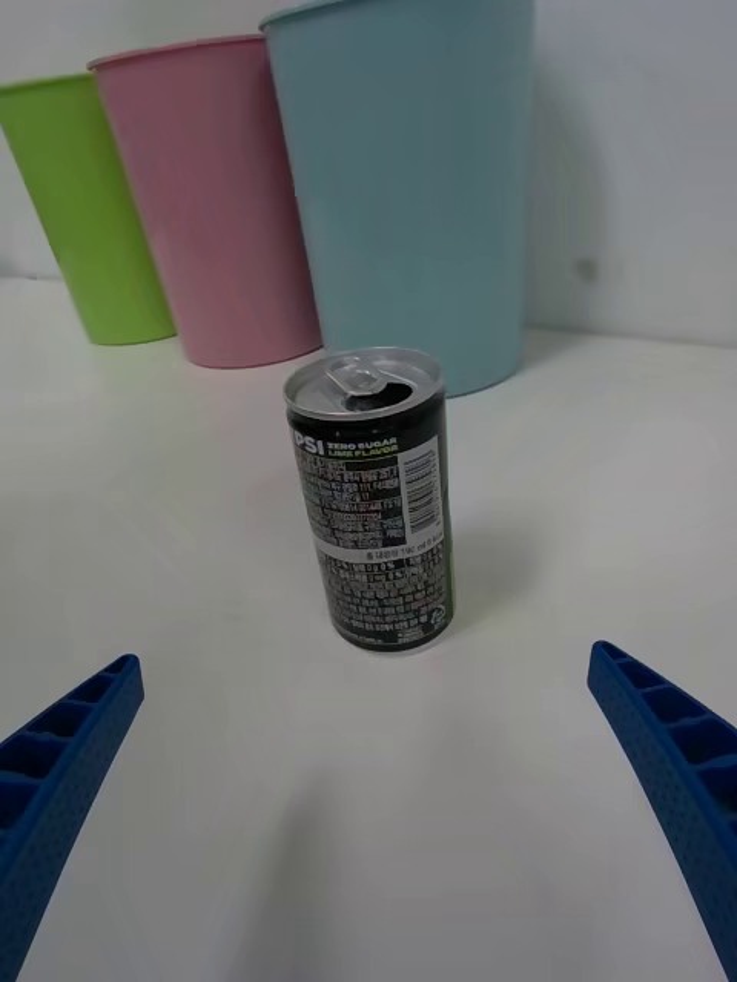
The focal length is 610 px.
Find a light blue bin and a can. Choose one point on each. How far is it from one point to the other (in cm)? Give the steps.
Light blue bin: at (407, 155), depth ≈ 32.8 cm
Can: at (369, 448), depth ≈ 18.2 cm
Difference across the image ≈ 17.4 cm
Depth difference = 32.8 - 18.2 = 14.6 cm
Straight-line distance = √(difference across the image² + depth difference²) = √(17.4² + 14.6²) = 22.7 cm
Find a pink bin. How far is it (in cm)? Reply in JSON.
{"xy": [203, 151], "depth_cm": 41.2}
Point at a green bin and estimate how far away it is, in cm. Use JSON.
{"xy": [62, 144], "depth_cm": 50.2}
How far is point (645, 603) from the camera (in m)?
0.237
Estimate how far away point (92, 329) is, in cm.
60.5
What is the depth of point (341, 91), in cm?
31.5
